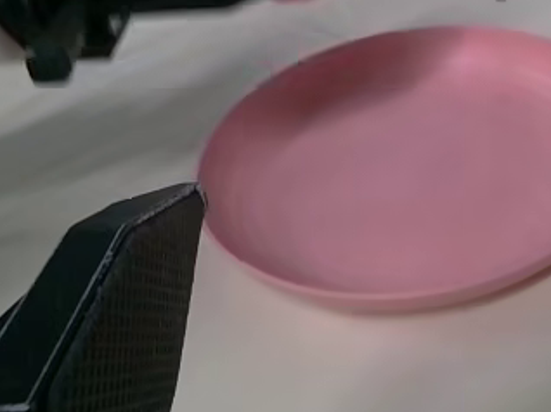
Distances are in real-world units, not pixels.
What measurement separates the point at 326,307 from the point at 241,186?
0.087m

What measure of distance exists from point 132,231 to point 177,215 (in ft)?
0.039

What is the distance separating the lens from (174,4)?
27.0cm

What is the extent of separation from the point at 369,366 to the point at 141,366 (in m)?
0.174

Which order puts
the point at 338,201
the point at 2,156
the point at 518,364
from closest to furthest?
1. the point at 518,364
2. the point at 338,201
3. the point at 2,156

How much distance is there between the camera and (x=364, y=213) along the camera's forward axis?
29.7 cm

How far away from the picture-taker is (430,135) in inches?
12.85

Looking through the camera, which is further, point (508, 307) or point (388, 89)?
point (388, 89)

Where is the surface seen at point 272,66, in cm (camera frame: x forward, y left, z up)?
(43.5, 0.1, 8.9)

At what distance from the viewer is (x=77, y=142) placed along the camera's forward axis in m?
0.416

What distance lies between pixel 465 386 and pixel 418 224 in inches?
3.11

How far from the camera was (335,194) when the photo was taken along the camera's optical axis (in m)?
0.312

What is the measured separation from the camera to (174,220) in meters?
0.088

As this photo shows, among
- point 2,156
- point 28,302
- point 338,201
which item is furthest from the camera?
point 2,156

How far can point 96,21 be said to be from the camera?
0.909 feet

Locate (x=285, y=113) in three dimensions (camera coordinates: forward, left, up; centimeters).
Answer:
(36.2, -0.5, 4.9)

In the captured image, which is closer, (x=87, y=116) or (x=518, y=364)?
(x=518, y=364)

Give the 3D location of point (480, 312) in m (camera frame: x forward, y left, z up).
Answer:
(0.244, -0.074, -0.039)

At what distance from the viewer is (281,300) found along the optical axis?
0.276m

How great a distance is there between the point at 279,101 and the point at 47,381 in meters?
0.312

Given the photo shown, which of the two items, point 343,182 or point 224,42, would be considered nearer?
point 343,182

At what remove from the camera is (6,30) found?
263mm

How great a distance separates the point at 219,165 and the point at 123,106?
13.4cm
